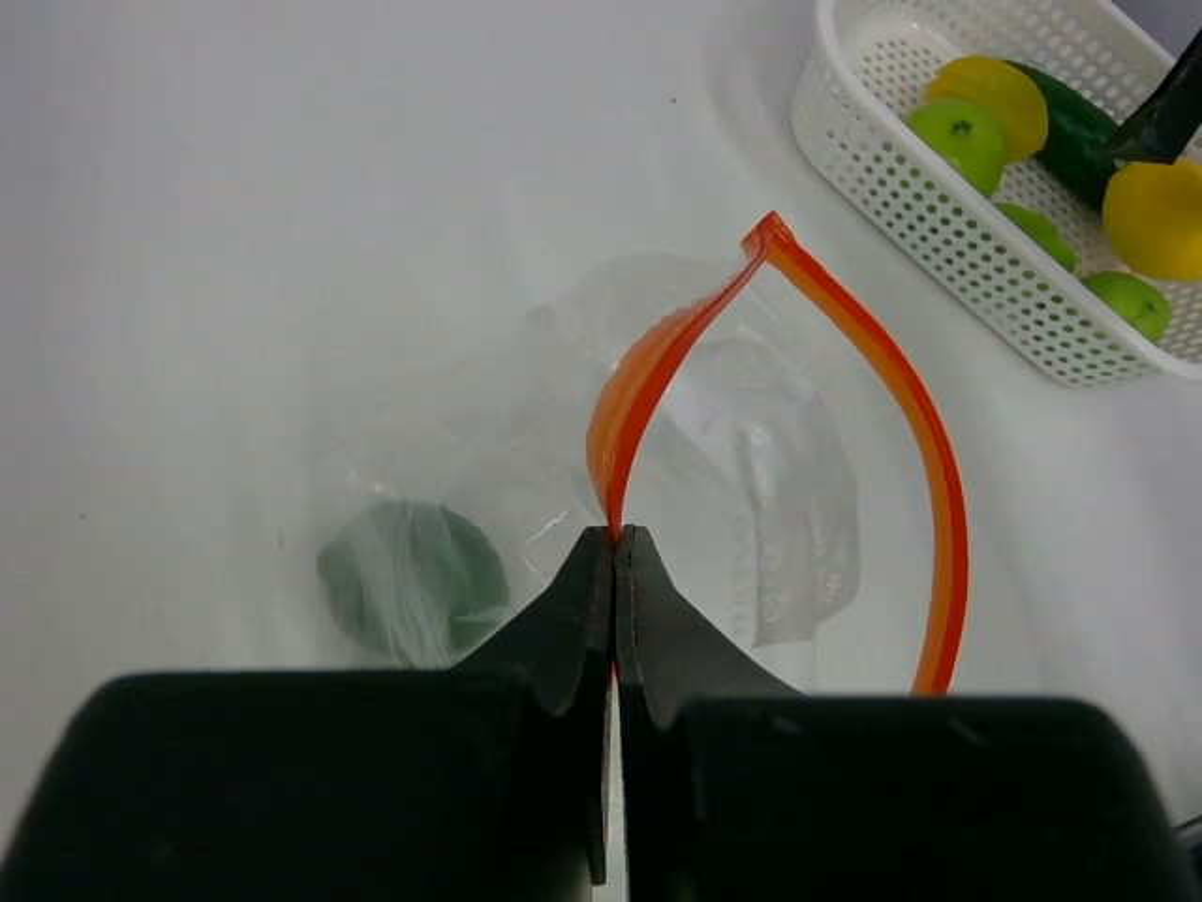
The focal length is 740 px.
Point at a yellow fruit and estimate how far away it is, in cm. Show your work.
Location: (996, 85)
Edge pixels: (947, 64), (1045, 139)
Size in the image = √((1045 − 947)² + (139 − 64)²) = 123 px
True size ≈ 8.9 cm
Depth = focal length × true size / size in the image = 740 × 8.9 / 123 = 53.5 cm
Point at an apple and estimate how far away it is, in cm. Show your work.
Location: (958, 130)
Edge pixels: (929, 102), (1001, 168)
Size in the image = √((1001 − 929)² + (168 − 102)²) = 98 px
True size ≈ 6.2 cm
Depth = focal length × true size / size in the image = 740 × 6.2 / 98 = 46.8 cm
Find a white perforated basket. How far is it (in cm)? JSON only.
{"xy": [878, 55], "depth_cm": 55.3}
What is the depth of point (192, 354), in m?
0.365
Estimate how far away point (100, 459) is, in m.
0.340
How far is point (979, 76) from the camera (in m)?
0.498
